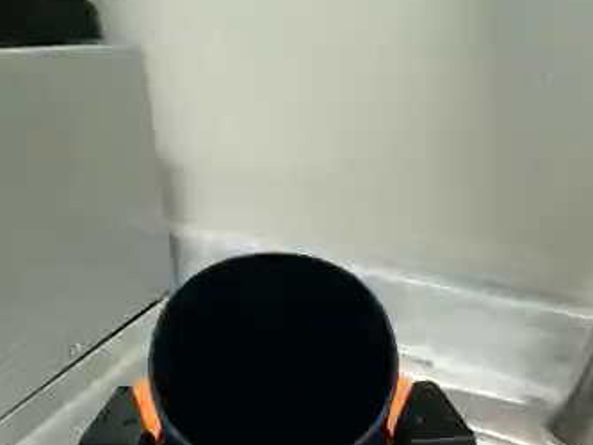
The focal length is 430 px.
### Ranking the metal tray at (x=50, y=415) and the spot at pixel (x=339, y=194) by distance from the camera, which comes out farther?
the spot at pixel (x=339, y=194)

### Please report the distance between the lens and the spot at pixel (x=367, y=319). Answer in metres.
~0.144 metres

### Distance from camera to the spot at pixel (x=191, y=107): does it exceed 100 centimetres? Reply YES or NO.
NO

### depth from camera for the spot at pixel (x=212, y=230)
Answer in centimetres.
~58.7 centimetres

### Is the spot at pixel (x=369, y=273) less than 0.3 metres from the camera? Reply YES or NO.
NO

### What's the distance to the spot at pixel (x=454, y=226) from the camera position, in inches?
~18.5 inches

